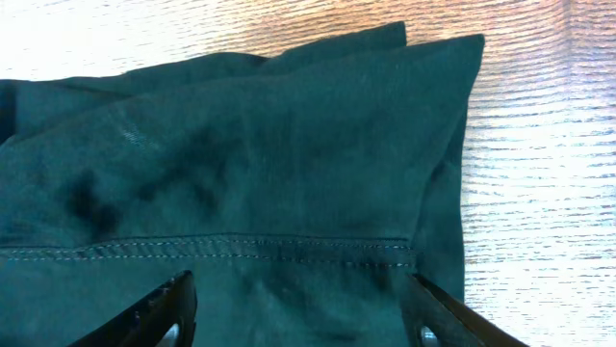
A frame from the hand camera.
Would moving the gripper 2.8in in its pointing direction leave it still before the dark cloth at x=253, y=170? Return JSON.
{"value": false}
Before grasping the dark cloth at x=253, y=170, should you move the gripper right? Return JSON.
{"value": false}
